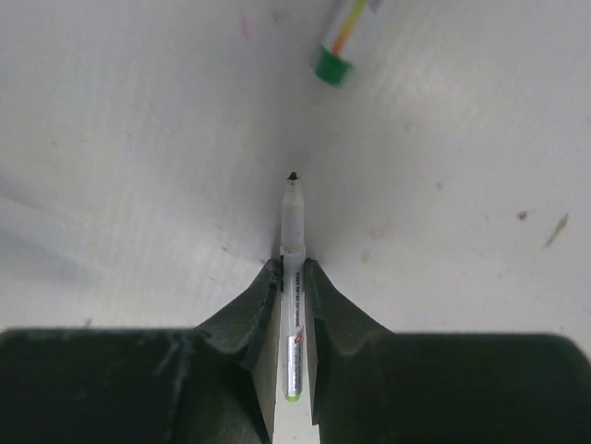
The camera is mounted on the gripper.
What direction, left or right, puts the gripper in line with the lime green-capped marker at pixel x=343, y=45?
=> right
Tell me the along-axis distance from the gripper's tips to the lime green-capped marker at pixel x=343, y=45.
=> 16 millimetres
